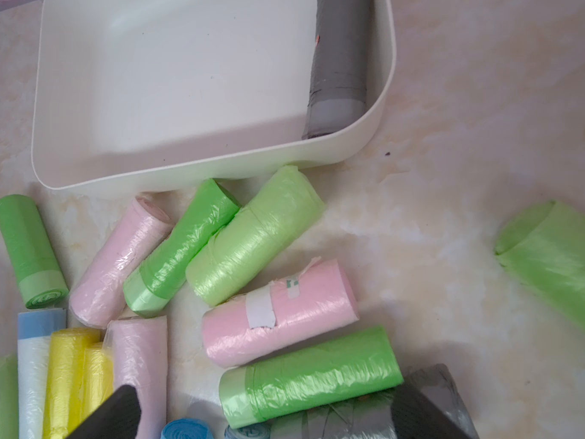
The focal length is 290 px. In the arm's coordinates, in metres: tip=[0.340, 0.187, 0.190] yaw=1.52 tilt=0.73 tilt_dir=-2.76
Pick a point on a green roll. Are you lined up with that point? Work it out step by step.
Green roll: at (285, 208)
Spot straight below the gripper: (330, 334)
Error right in the image ~ -0.026 m
Error up in the image ~ 0.097 m
Image right, in the arm's axes = (cos(yaw), sin(yaw)) = (cos(1.52), sin(1.52)) = (0.051, 0.999)
Image up, in the arm's axes = (-sin(yaw), cos(yaw)) = (-0.999, 0.051)
Move = error right * image right + error up * image up = -0.026 * (0.051, 0.999) + 0.097 * (-0.999, 0.051) = (-0.098, -0.021) m
New position = tip + move = (0.340, 0.187) + (-0.098, -0.021) = (0.242, 0.166) m
Length of the move = sqrt((-0.098)**2 + (-0.021)**2) = 0.100 m
Lined up (within 0.02 m)? 0.100 >= 0.02, so no
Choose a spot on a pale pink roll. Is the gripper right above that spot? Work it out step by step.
Pale pink roll: at (97, 304)
Spot straight below the gripper: (330, 334)
Error right in the image ~ -0.233 m
Error up in the image ~ 0.022 m
Image right, in the arm's axes = (cos(yaw), sin(yaw)) = (cos(1.52), sin(1.52)) = (0.051, 0.999)
Image up, in the arm's axes = (-sin(yaw), cos(yaw)) = (-0.999, 0.051)
Move = error right * image right + error up * image up = -0.233 * (0.051, 0.999) + 0.022 * (-0.999, 0.051) = (-0.034, -0.232) m
New position = tip + move = (0.340, 0.187) + (-0.034, -0.232) = (0.306, -0.045) m
Length of the move = sqrt((-0.034)**2 + (-0.232)**2) = 0.234 m
Lined up (within 0.02 m)? 0.234 >= 0.02, so no
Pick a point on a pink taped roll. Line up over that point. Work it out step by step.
Pink taped roll: at (134, 338)
Spot straight below the gripper: (330, 334)
Error right in the image ~ -0.180 m
Error up in the image ~ -0.007 m
Image right, in the arm's axes = (cos(yaw), sin(yaw)) = (cos(1.52), sin(1.52)) = (0.051, 0.999)
Image up, in the arm's axes = (-sin(yaw), cos(yaw)) = (-0.999, 0.051)
Move = error right * image right + error up * image up = -0.180 * (0.051, 0.999) + (-0.007) * (-0.999, 0.051) = (-0.002, -0.180) m
New position = tip + move = (0.340, 0.187) + (-0.002, -0.180) = (0.338, 0.007) m
Length of the move = sqrt((-0.002)**2 + (-0.180)**2) = 0.180 m
Lined up before the move (within 0.02 m)? 0.180 >= 0.02, so no
